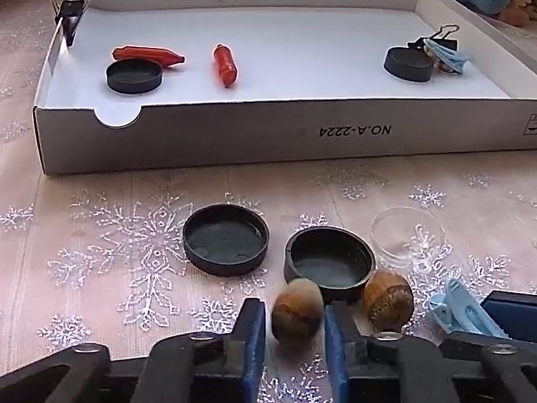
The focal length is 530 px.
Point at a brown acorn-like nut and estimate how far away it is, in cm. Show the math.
Location: (390, 302)
Endpoints: (362, 300), (414, 300)
Apparent size = 414 − 362 = 52 px
Physical size ≈ 1.8 cm
Depth = focal length × physical size / apparent size = 530 × 1.8 / 52 = 18.3 cm
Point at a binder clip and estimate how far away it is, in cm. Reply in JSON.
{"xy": [68, 12], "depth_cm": 29.7}
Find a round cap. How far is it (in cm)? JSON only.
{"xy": [131, 76], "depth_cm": 28.8}
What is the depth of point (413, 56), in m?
0.350
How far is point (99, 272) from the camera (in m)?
0.184
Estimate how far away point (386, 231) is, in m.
0.223
